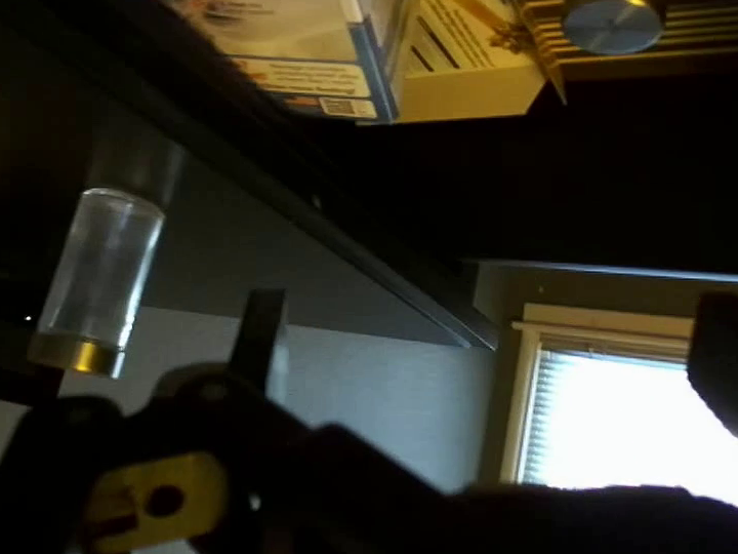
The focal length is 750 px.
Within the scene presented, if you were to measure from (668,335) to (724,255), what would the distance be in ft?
5.131

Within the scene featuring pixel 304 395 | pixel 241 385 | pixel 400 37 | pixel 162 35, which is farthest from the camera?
pixel 304 395

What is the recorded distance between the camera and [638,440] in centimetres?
195.5

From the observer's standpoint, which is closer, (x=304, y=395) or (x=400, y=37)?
(x=400, y=37)

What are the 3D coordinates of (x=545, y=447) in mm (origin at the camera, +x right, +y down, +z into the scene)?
(473, 457, 2059)

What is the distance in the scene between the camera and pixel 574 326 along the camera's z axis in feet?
6.606

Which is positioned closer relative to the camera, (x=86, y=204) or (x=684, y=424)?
(x=86, y=204)

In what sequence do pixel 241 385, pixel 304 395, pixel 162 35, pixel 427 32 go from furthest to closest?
pixel 304 395, pixel 427 32, pixel 162 35, pixel 241 385

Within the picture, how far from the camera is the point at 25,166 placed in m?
0.363

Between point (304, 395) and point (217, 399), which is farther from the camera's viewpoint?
point (304, 395)

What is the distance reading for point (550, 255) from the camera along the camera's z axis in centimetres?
49.3

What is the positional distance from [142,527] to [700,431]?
1.993 metres

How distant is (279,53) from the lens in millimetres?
314

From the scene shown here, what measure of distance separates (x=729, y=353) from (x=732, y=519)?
0.204 ft

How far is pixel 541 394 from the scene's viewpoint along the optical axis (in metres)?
2.091

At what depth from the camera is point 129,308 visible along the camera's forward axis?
0.357 m

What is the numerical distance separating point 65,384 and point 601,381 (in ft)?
5.067

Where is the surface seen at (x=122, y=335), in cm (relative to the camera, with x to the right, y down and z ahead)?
(-11.6, 2.8, 35.3)

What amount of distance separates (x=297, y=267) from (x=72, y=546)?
1.179 ft

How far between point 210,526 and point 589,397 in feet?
6.662

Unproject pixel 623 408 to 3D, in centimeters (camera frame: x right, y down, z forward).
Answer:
(65.7, 33.9, 198.4)

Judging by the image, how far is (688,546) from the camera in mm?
90

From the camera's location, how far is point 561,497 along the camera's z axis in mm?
99
